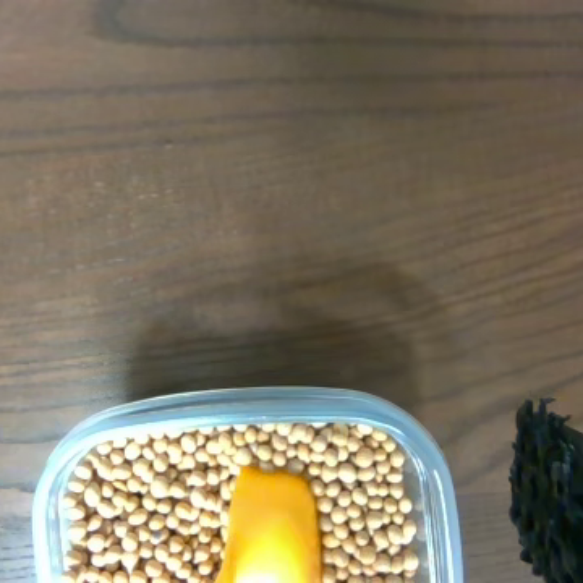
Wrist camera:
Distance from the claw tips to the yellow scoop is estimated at 10.9 centimeters.
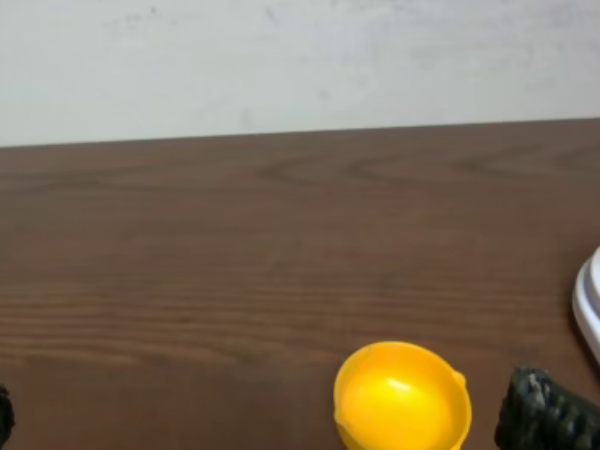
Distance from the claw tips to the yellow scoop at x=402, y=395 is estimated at 21.8 centimeters.
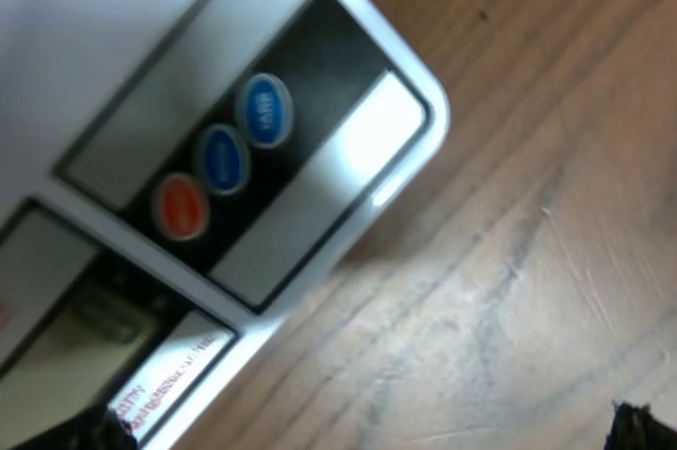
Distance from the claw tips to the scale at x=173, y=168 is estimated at 7.1 centimeters.
